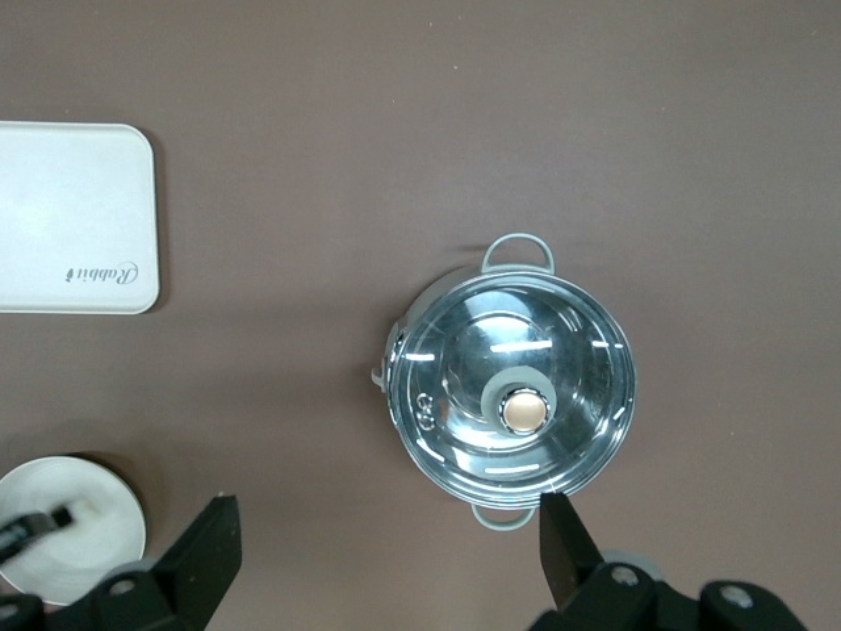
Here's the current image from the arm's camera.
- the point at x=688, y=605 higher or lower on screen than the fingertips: lower
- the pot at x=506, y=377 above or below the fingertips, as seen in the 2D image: above
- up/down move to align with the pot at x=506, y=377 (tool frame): 3.2 centimetres down
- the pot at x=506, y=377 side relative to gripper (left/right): right
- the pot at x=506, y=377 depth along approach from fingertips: 30.8 centimetres
